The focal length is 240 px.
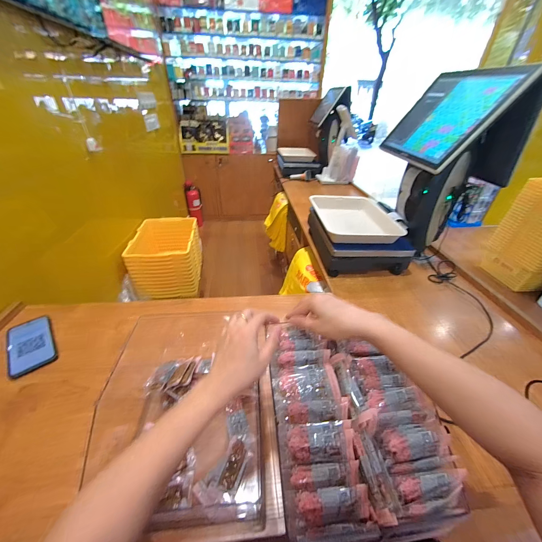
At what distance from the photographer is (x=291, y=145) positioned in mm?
2070

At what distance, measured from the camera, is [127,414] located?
0.439 m

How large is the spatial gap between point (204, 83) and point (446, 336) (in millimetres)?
2605

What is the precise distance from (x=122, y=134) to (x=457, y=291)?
8.563 ft

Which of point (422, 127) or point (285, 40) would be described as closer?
point (422, 127)

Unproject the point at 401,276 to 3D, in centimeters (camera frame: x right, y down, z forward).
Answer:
(44.2, 1.9, 81.4)

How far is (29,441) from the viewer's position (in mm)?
410

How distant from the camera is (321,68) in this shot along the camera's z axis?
2.258 metres

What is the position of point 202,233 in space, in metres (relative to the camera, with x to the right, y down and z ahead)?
(-0.740, -0.401, 2.575)

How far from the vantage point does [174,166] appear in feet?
7.716

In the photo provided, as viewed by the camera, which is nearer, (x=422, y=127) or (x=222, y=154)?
(x=422, y=127)

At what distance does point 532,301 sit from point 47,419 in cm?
298.1

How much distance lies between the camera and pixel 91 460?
385 mm

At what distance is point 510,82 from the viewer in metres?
0.559

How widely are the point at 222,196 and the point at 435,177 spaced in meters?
2.225

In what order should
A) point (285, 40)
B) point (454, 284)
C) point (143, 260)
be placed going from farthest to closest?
point (285, 40) > point (143, 260) > point (454, 284)

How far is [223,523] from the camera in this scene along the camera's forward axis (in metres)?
0.327

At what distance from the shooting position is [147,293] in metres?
1.268

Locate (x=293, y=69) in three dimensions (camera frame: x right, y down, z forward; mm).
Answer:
(203, -1800, 2144)

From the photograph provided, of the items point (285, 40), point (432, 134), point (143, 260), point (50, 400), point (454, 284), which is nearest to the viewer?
point (50, 400)

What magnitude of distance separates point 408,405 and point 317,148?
192.1 centimetres

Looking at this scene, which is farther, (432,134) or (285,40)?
(285,40)

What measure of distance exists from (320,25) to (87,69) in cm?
192.6
